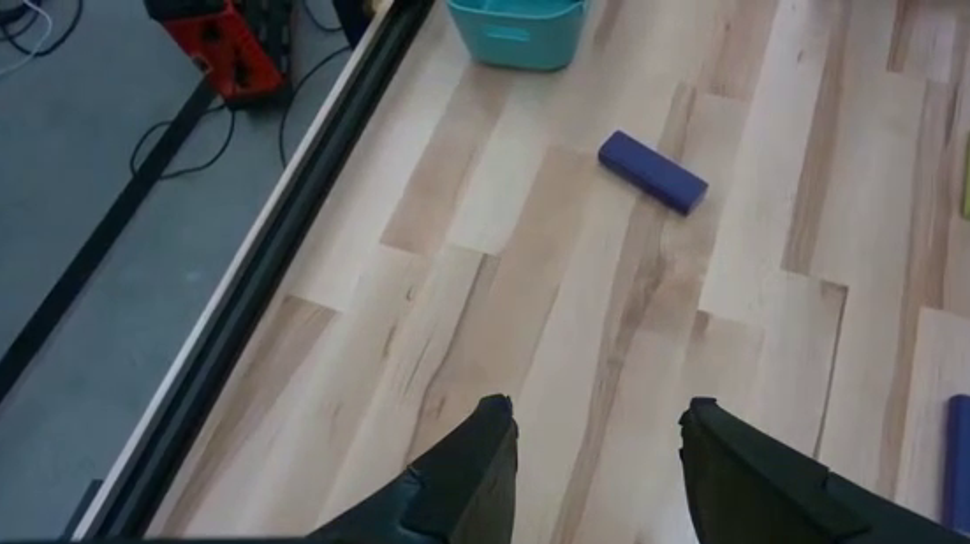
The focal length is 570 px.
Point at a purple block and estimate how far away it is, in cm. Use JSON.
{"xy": [652, 171], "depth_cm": 38.5}
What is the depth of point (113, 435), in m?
1.23
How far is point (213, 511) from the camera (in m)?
0.34
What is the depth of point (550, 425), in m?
0.34
